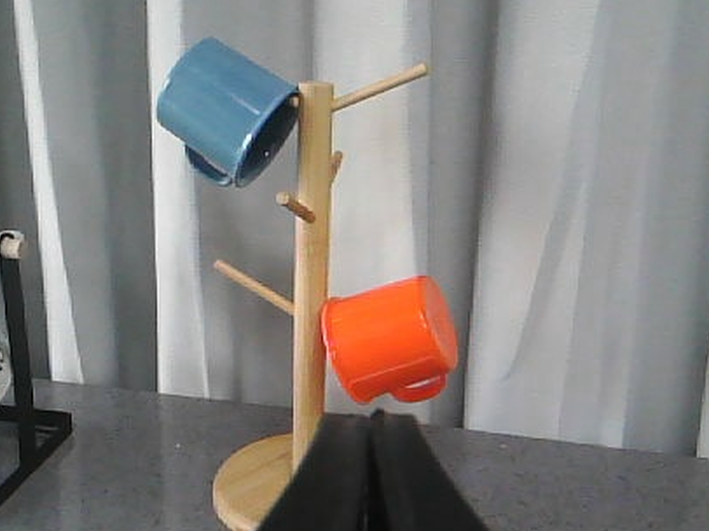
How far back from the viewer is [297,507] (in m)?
0.087

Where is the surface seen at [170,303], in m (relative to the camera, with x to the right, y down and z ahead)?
(-0.158, 0.032, 0.738)

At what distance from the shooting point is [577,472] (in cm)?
65.4

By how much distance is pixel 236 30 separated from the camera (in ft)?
2.208

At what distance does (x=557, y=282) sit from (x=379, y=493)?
0.583m

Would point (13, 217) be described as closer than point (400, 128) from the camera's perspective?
No

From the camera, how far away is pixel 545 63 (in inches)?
23.87

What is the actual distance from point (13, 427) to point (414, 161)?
37.5cm

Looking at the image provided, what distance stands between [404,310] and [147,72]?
1.047ft

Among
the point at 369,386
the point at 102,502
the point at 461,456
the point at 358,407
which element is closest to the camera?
the point at 369,386

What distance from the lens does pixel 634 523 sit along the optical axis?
59.5 cm

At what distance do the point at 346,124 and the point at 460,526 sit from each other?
57.8 centimetres

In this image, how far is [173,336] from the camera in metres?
0.748

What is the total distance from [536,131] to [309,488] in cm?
56.2

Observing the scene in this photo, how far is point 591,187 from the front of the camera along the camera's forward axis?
0.623m

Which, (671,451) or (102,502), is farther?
(671,451)

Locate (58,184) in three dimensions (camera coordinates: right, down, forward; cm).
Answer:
(-24.4, -6.7, 71.5)

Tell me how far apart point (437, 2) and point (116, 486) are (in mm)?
419

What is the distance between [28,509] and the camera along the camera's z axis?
1.944ft

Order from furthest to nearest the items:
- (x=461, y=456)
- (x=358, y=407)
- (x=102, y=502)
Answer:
(x=358, y=407) > (x=461, y=456) > (x=102, y=502)

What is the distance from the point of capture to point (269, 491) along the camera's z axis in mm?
600

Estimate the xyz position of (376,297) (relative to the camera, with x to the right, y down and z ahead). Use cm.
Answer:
(1.4, 2.1, 56.0)

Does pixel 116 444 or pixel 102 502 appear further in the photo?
pixel 116 444
